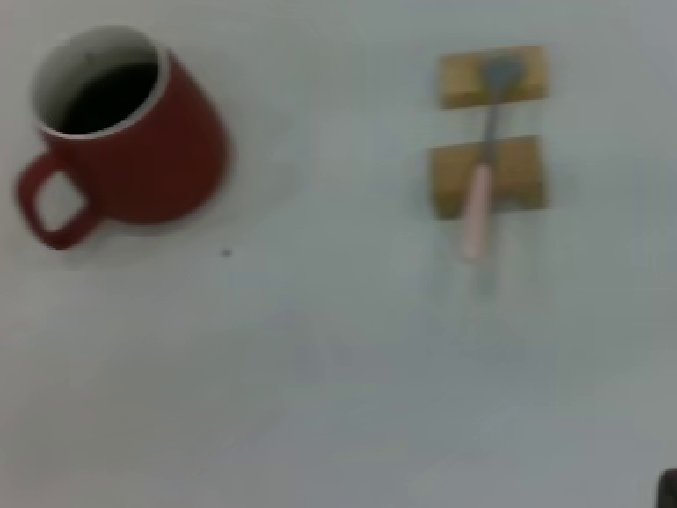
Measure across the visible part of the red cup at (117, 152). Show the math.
Real span ≈ 10.6 cm
Endpoints: (85, 33), (136, 222)
Span in the image = √((136 − 85)² + (222 − 33)²) = 196 px
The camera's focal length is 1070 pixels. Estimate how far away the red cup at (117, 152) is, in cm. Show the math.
Depth = focal length × real span ÷ span in the image = 1070 × 10.6 ÷ 196 = 57.9 cm
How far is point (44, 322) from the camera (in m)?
0.597
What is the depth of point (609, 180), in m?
0.575
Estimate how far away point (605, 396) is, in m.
0.516
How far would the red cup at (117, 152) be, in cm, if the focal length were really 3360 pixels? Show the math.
Depth = focal length × real span ÷ span in the image = 3360 × 10.6 ÷ 196 = 181.7 cm
